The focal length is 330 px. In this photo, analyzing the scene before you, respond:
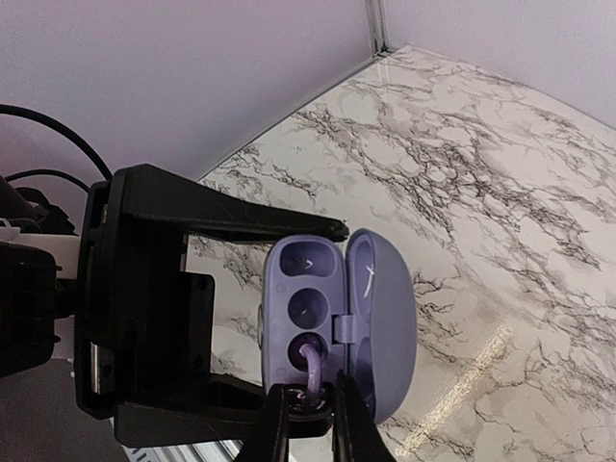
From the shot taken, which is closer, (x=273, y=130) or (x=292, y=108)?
(x=273, y=130)

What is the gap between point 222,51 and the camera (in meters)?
0.511

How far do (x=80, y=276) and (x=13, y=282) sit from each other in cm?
5.3

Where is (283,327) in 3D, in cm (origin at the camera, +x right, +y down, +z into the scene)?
(-0.5, 3.1, 10.2)

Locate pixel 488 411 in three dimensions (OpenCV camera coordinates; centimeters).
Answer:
(17.7, 17.2, 24.5)

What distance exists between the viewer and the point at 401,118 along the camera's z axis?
0.513 metres

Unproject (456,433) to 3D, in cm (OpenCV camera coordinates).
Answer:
(14.4, 18.9, 24.3)

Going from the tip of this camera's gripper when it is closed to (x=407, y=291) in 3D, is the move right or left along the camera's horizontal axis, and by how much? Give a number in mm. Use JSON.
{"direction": "right", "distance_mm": 30}

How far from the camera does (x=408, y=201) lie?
16.17 inches

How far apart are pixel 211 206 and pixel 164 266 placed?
0.048 m

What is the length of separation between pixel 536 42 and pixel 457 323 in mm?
522

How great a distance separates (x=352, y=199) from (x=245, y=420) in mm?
360

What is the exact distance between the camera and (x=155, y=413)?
97mm

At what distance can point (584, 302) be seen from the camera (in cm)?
27.0

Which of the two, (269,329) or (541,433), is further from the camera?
(541,433)

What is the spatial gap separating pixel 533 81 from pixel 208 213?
2.200 feet

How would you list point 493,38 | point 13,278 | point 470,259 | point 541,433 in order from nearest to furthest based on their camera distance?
point 13,278 → point 541,433 → point 470,259 → point 493,38

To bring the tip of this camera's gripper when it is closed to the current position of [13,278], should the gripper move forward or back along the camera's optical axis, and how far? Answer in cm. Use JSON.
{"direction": "back", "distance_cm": 3.0}

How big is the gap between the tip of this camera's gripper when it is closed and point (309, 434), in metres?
0.019

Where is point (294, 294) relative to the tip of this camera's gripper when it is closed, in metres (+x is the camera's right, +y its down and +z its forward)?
(-0.003, -0.031, 0.011)

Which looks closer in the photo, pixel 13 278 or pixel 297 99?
pixel 13 278

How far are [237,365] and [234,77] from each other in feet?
1.572

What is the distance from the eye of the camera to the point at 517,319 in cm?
28.8

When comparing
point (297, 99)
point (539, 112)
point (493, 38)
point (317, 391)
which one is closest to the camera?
point (317, 391)

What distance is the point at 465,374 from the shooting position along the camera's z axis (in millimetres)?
273

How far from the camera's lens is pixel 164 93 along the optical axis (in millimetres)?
486

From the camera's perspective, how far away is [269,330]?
101 mm
